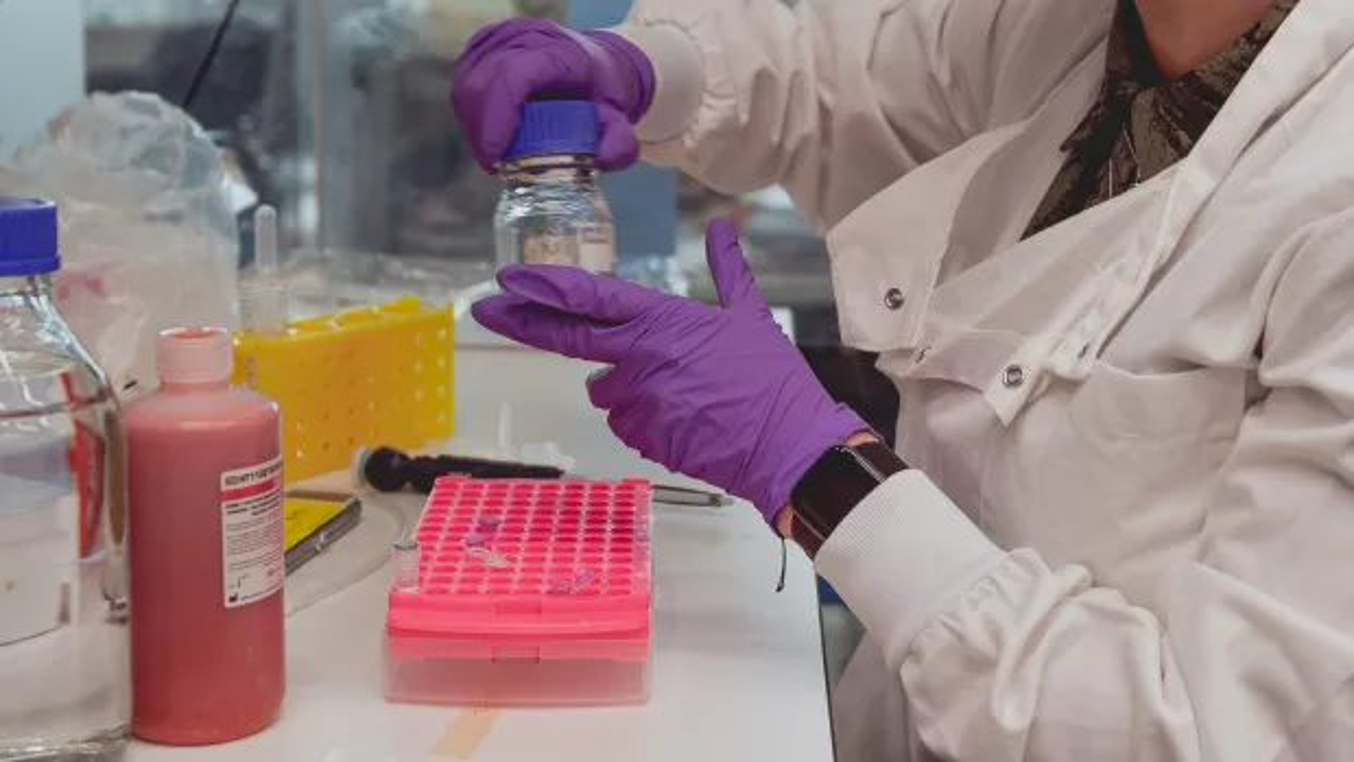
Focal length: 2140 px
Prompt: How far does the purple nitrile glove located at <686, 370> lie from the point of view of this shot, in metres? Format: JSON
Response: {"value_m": 1.049}

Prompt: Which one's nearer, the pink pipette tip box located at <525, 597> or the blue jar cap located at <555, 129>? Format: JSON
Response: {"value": "pink pipette tip box"}

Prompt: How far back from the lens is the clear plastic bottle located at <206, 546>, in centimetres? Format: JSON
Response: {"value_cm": 86.7}

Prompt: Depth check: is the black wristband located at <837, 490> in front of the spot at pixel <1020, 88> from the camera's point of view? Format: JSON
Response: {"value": true}

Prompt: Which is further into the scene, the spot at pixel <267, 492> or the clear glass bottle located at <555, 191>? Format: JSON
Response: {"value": "clear glass bottle located at <555, 191>"}

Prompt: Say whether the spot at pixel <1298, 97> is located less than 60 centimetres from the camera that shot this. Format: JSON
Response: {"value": false}

